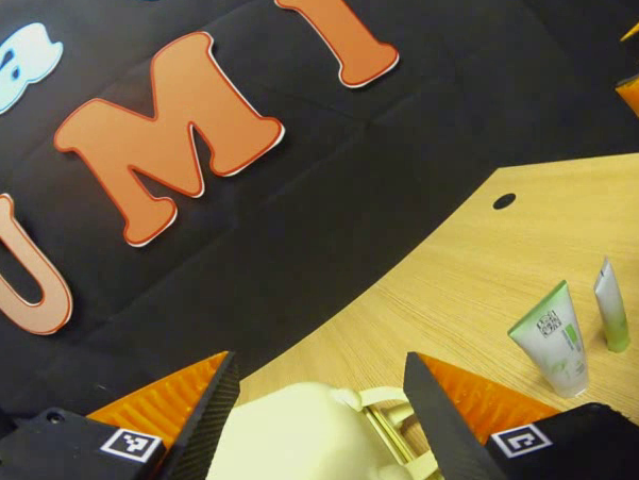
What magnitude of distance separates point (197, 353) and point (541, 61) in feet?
3.738

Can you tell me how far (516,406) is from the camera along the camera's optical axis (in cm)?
8.8

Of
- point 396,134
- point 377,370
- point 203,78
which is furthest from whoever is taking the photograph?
point 396,134

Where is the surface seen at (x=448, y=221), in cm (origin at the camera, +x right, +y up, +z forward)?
(29.2, 4.2, 73.4)

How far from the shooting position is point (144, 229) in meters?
0.589

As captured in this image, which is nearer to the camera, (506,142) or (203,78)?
(203,78)

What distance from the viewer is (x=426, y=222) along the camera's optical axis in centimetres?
74.9

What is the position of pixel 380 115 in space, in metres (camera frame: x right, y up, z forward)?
(0.131, 0.301, 0.677)

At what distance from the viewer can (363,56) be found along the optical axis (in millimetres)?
638

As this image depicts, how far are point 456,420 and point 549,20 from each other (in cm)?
97.6

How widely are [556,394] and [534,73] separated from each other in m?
0.816

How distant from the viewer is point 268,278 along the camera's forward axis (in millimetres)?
678

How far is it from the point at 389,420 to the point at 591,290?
0.899ft

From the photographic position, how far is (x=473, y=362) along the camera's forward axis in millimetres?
357

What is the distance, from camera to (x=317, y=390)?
29.5 cm

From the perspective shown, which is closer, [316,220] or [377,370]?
[377,370]

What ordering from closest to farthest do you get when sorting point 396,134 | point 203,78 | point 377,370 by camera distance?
point 377,370 → point 203,78 → point 396,134

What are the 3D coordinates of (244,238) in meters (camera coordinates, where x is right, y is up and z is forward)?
(-0.147, 0.001, 0.650)

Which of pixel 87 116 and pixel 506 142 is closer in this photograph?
pixel 87 116

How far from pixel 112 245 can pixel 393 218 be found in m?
0.590

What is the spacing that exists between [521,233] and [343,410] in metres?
0.419

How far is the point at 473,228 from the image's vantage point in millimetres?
626

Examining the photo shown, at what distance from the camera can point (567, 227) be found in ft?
1.334
